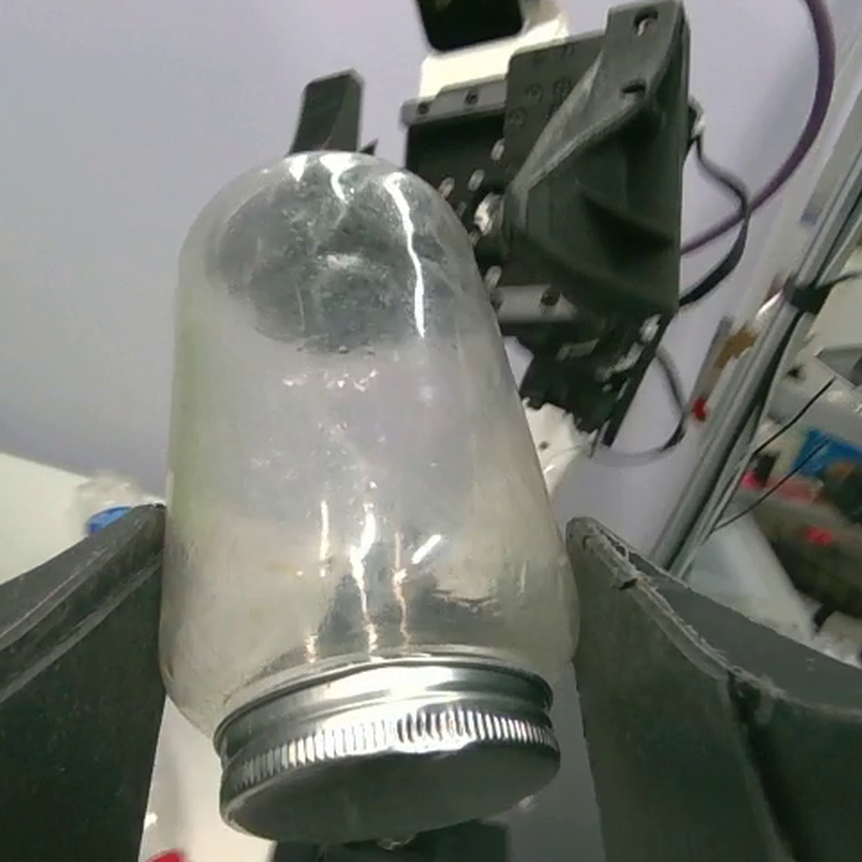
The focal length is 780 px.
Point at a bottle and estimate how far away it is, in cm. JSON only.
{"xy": [369, 611], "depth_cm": 10.8}
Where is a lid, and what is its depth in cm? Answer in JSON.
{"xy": [390, 753], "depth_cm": 10.1}
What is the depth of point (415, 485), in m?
0.118
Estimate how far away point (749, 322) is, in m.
0.758
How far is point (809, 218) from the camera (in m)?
0.706
